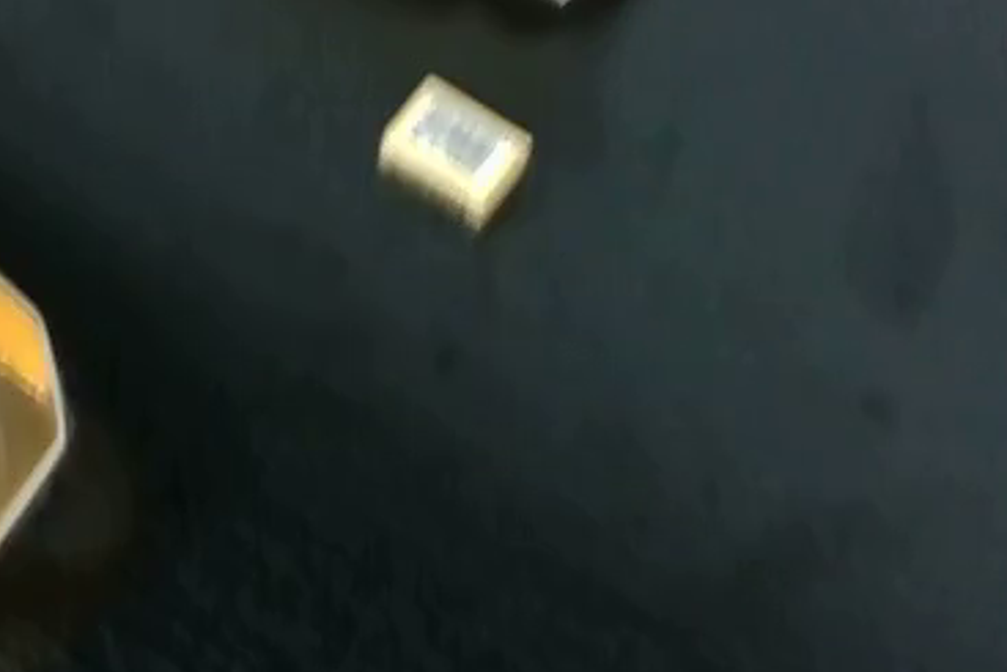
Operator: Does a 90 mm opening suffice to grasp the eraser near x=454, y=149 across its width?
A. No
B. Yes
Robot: B. Yes
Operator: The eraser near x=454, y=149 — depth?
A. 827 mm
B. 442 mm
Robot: B. 442 mm
